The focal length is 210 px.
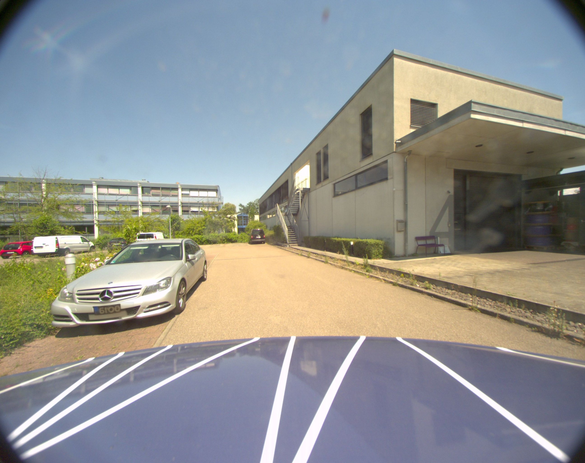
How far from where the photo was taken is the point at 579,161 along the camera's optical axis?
34.6 feet

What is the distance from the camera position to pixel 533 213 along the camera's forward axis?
1099 centimetres

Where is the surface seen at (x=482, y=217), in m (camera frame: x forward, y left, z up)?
(11.29, -10.37, 0.90)

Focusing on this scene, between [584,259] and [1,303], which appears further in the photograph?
[584,259]

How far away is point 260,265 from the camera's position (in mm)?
10384

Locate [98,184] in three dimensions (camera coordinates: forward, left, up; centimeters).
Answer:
(3257, 3094, 785)

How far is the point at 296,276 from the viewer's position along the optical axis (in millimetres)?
7670

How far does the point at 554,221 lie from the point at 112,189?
4931cm

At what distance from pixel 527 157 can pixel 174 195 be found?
41441mm

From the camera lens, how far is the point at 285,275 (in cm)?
783

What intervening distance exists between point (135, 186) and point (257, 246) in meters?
27.5

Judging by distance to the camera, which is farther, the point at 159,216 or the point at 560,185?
the point at 159,216

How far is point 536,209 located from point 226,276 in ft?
52.9

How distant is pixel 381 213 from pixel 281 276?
5848 mm

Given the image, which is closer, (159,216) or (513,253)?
(513,253)

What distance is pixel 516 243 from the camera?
11469 millimetres

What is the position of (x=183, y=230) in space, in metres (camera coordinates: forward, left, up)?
(27.60, 14.84, 0.38)

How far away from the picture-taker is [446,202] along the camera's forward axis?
9.97 meters

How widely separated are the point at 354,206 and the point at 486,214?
7.15 meters

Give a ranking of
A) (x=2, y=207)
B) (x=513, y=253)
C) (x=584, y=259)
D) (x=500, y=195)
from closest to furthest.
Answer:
(x=584, y=259), (x=513, y=253), (x=500, y=195), (x=2, y=207)

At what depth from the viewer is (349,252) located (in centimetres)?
1073

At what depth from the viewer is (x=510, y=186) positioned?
11.9 meters

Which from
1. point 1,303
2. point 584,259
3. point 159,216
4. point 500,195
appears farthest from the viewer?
point 159,216
